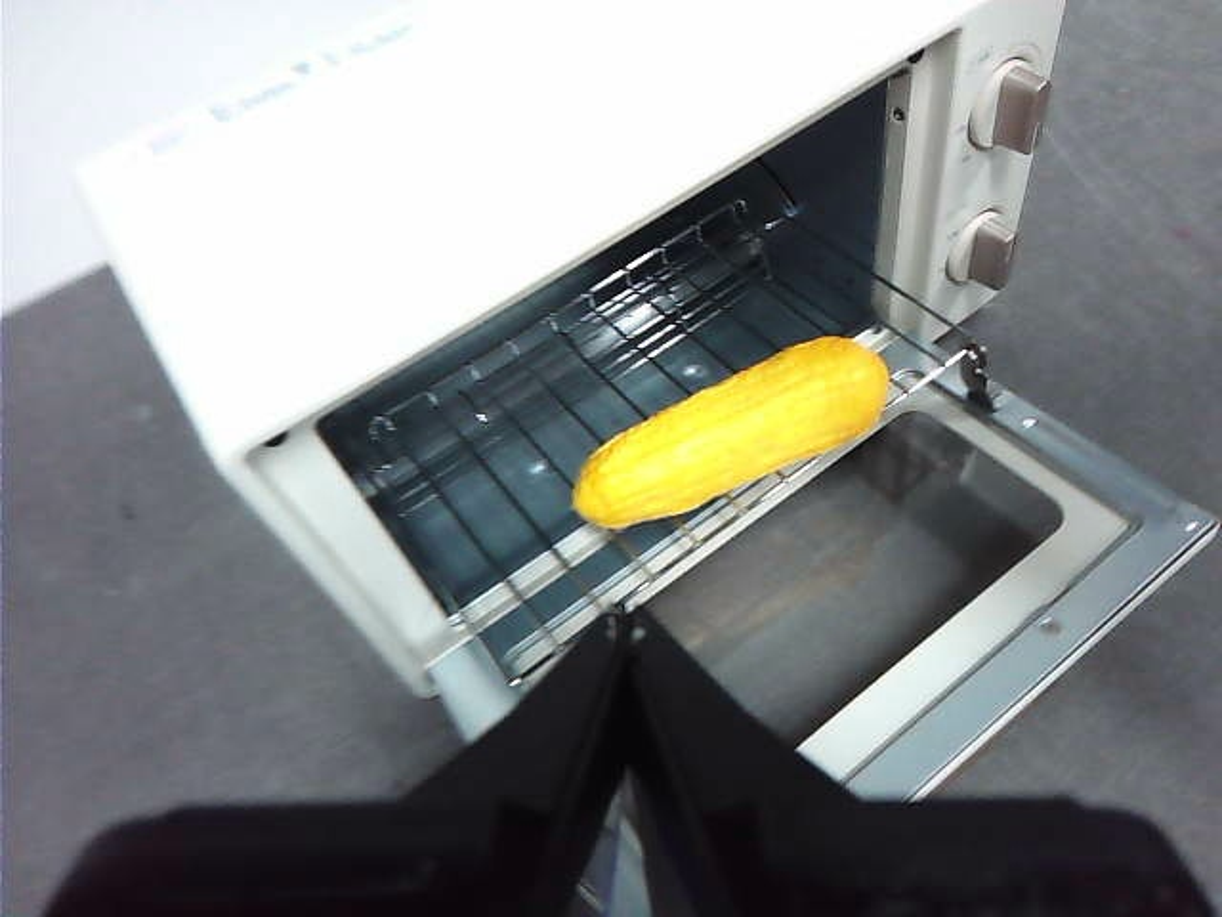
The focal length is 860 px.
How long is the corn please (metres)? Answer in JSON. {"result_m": 0.133}
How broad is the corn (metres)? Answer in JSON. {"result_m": 0.039}
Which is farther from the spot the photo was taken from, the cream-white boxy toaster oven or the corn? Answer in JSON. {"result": "corn"}
